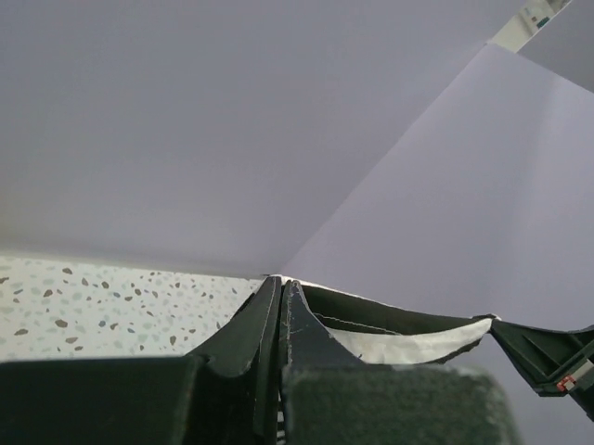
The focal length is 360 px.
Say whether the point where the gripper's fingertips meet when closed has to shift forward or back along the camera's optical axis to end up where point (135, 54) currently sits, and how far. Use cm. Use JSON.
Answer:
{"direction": "forward", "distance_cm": 40.8}

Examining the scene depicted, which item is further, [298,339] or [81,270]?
[81,270]

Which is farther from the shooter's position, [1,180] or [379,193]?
[379,193]

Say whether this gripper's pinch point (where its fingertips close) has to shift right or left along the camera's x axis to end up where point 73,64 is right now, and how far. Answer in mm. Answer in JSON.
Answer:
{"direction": "left", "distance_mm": 332}

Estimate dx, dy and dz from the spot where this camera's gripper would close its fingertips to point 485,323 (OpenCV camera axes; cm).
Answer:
(22.2, 9.0, 27.1)

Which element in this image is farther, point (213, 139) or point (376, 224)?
point (376, 224)

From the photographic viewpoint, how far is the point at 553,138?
2.531 feet

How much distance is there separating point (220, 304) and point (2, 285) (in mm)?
465

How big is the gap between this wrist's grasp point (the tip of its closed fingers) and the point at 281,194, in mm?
808

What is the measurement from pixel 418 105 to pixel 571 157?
14.42 inches

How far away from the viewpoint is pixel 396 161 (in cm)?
101.2

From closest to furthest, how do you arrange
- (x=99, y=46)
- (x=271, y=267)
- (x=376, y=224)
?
(x=99, y=46), (x=376, y=224), (x=271, y=267)

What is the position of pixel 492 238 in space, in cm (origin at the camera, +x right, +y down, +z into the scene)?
(43.0, 3.0, 81.6)

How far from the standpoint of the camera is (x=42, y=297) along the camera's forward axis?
0.67 m

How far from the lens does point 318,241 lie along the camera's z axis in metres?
1.15

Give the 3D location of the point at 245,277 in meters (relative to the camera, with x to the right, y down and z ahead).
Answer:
(-0.179, 0.162, 1.126)

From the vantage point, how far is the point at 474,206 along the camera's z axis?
853 millimetres

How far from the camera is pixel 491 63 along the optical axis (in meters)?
0.88

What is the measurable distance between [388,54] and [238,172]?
417mm

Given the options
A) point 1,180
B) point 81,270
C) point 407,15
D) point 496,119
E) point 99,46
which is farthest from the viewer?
point 496,119

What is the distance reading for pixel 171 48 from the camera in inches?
22.57

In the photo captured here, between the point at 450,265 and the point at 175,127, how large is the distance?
0.68 m

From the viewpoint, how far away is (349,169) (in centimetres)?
100.3

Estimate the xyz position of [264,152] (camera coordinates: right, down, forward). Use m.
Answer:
(-0.088, -0.165, 0.816)

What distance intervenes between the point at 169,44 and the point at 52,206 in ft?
1.25

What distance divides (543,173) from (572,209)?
0.09m

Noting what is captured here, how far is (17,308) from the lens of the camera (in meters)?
0.63
